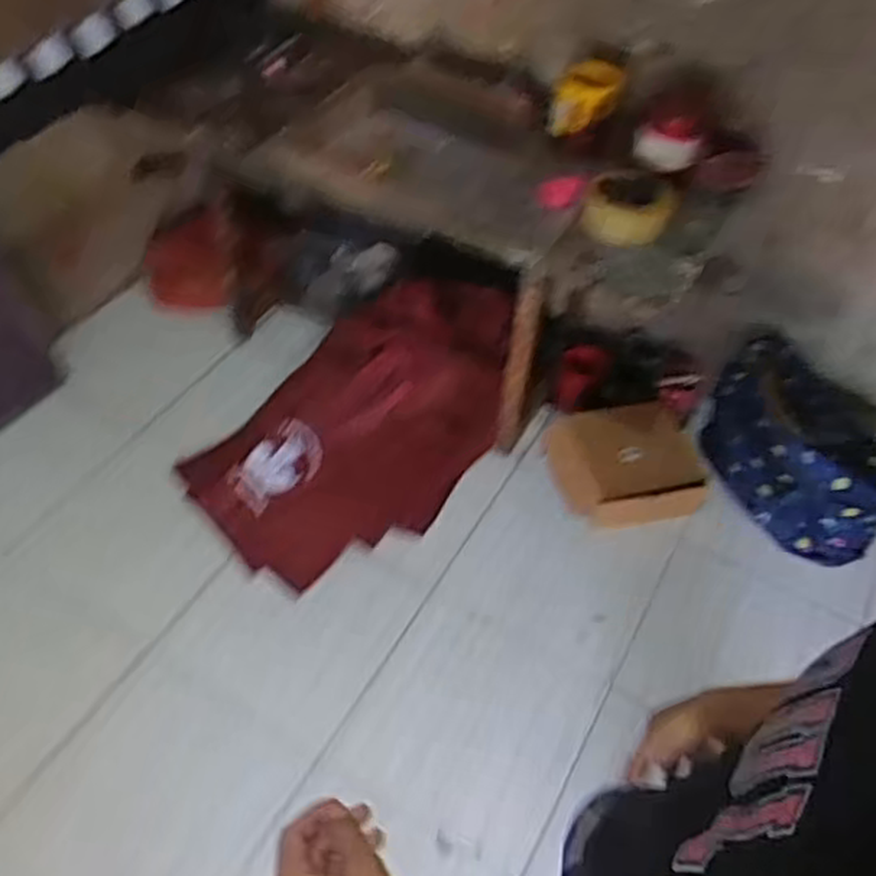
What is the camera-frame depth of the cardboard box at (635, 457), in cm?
184.9
